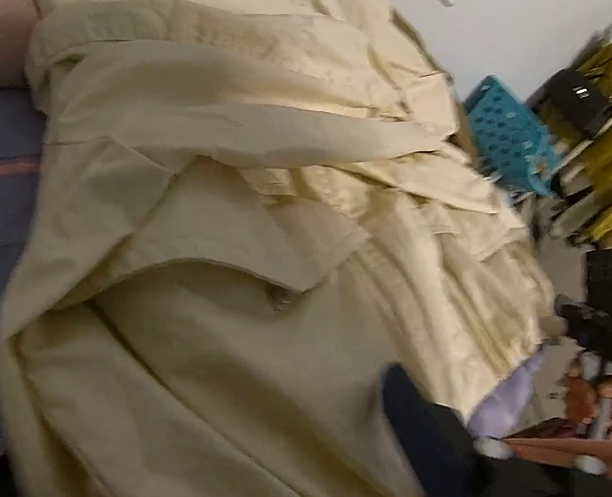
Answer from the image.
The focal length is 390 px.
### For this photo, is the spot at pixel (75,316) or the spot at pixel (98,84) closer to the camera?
Closer: the spot at pixel (75,316)

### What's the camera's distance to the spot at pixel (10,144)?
The spot at pixel (10,144) sits about 12.7 centimeters away.

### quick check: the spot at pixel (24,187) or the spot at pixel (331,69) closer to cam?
The spot at pixel (24,187), I think.

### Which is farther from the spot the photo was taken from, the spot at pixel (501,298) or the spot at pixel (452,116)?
It would be the spot at pixel (452,116).

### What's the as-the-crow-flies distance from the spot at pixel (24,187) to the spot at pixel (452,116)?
About 41.5 centimeters, straight-line.

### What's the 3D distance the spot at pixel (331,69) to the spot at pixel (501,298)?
About 19.8 centimeters.

